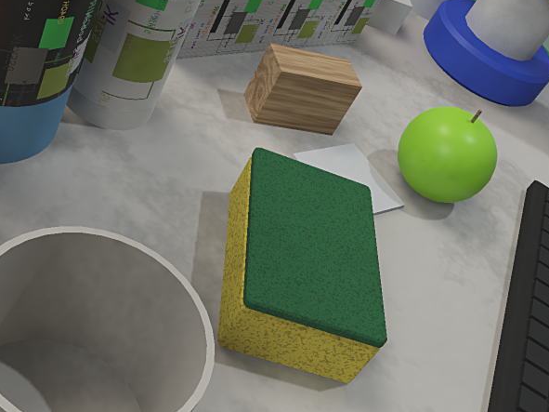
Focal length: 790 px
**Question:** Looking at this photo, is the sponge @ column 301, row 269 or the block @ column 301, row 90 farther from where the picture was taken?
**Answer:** the block

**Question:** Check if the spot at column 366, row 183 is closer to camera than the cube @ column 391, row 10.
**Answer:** yes

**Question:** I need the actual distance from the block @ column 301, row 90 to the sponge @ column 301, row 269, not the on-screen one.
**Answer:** approximately 16.3 cm

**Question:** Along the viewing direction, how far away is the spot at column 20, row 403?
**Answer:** approximately 32.1 cm

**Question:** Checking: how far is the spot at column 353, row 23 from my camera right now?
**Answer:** approximately 64.2 cm

